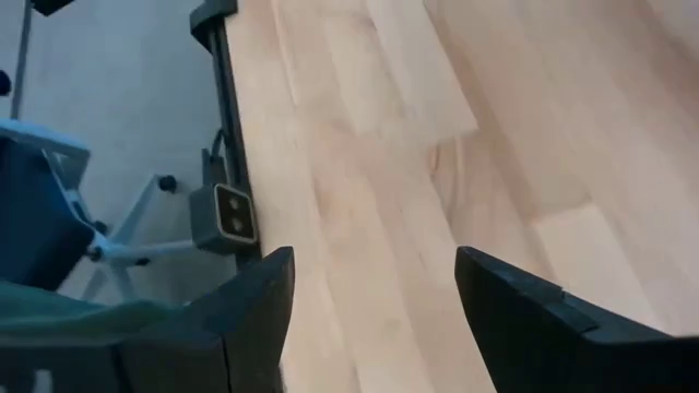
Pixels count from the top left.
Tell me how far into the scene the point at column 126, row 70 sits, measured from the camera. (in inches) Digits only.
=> 70
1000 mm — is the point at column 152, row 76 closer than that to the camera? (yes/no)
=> No.
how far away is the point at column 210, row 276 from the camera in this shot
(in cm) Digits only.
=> 130
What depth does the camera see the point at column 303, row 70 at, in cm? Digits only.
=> 34
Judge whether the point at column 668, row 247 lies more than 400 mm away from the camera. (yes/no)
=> No.
